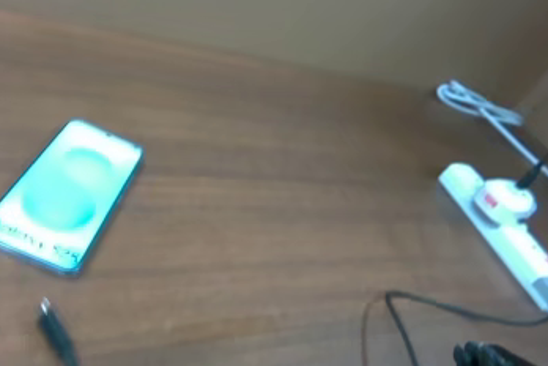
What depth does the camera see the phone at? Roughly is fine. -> That's 344 mm.
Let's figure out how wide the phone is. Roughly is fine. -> Best guess: 69 mm.
